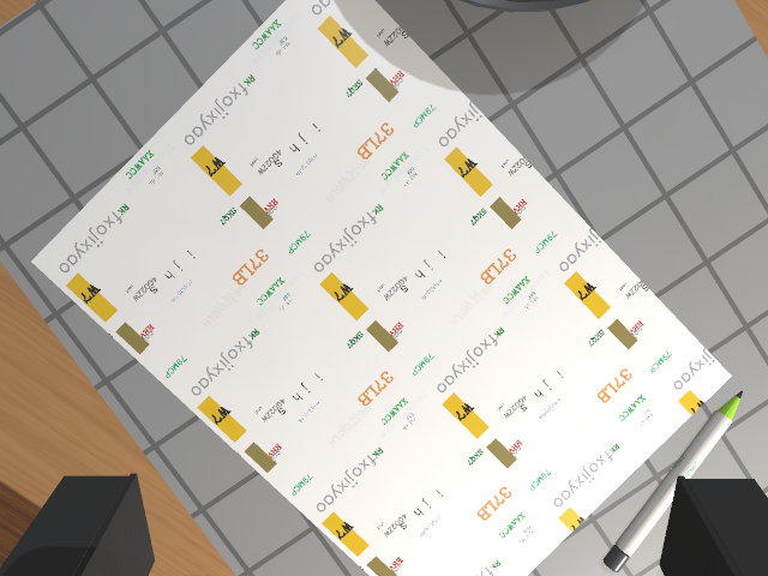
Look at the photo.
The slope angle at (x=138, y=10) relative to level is 0°.
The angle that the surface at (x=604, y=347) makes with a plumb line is 90°.
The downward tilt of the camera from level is 84°.
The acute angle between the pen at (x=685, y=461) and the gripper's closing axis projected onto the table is 54°.
